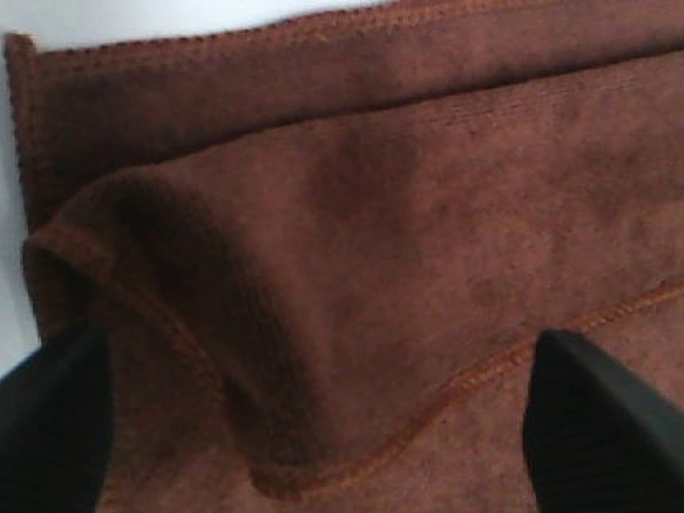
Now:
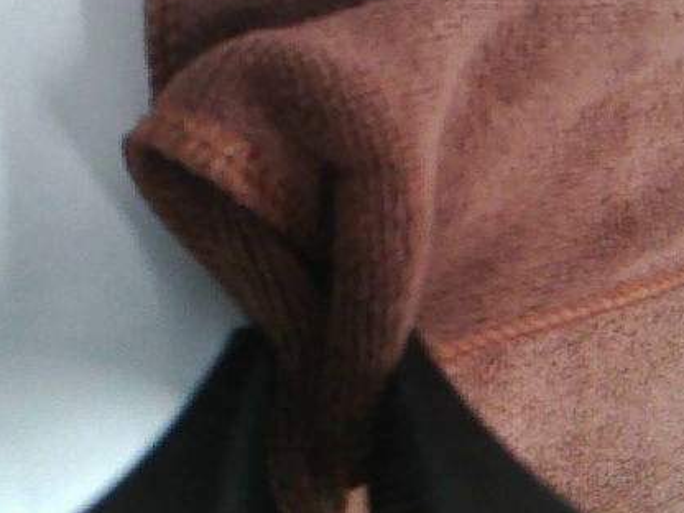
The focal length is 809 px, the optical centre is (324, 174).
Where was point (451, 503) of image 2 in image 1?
on the gripper
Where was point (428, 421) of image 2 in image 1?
on the gripper
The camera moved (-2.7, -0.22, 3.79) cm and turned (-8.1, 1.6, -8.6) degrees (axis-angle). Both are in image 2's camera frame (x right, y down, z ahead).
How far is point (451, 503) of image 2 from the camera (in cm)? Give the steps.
Match in image 1: it moves with the camera, so can't triangulate
Estimated depth ~ 7.4 cm
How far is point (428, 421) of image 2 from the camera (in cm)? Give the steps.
Match in image 1: it moves with the camera, so can't triangulate
Estimated depth ~ 9.0 cm
